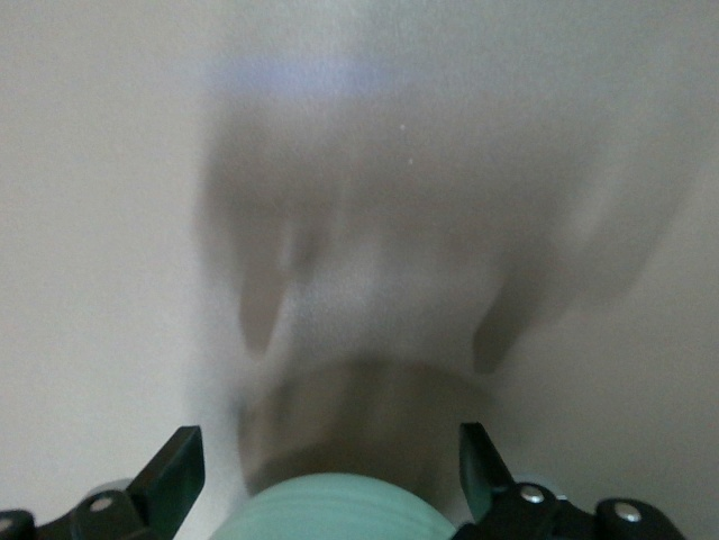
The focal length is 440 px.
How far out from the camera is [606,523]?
9.4 centimetres

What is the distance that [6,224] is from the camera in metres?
0.16

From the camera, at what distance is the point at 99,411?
0.628 feet

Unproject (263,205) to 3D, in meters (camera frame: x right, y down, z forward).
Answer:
(-0.034, -0.023, 0.148)

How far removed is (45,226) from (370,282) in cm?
12.1

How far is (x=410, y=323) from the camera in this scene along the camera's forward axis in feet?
0.53

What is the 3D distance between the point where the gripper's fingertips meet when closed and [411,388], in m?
0.03

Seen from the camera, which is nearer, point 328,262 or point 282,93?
point 282,93

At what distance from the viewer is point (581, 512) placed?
10.5cm

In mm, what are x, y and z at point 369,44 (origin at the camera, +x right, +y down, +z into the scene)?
(2, -66, 125)

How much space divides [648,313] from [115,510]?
0.563 feet

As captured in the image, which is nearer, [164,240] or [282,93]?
[282,93]

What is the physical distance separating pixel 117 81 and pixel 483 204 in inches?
4.82

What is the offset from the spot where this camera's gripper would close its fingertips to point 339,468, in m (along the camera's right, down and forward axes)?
(0.001, 0.027, 0.028)

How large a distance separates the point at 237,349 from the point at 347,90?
0.344ft

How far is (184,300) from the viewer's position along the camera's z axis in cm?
16.5

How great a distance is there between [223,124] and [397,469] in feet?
0.51

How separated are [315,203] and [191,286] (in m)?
0.06

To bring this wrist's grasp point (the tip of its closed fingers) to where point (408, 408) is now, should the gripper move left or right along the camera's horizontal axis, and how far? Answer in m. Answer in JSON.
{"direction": "right", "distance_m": 0.030}

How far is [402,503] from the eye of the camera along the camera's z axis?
162mm

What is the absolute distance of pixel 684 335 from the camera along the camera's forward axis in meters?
0.15

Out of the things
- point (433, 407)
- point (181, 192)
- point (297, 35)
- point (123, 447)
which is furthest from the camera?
point (123, 447)

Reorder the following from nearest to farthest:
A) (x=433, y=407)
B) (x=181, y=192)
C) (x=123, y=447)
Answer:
(x=181, y=192) < (x=433, y=407) < (x=123, y=447)

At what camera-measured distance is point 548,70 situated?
124mm

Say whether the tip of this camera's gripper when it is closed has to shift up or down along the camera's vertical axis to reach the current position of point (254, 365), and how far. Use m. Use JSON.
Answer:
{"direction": "up", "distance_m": 0.022}

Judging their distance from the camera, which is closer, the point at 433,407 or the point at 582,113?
the point at 582,113

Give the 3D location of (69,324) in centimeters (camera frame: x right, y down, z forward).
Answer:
(-11.8, 2.1, 17.4)
